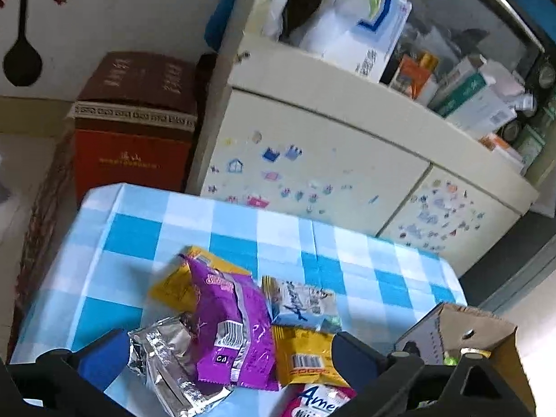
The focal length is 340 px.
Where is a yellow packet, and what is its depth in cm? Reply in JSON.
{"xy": [303, 350], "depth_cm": 28.5}
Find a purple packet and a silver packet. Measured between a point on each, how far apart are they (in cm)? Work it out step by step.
Purple packet: pixel (232, 315), depth ≈ 25.1 cm
Silver packet: pixel (159, 358), depth ≈ 24.0 cm
Difference across the image ≈ 6.3 cm
Depth difference = 25.1 - 24.0 = 1.1 cm
Distance = √(difference across the image² + depth difference²) = √(6.3² + 1.1²) = 6.4 cm
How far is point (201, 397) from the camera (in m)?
0.23
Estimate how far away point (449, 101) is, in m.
0.31
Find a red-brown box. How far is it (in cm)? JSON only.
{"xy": [134, 111], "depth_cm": 49.1}
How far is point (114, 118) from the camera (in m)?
0.49
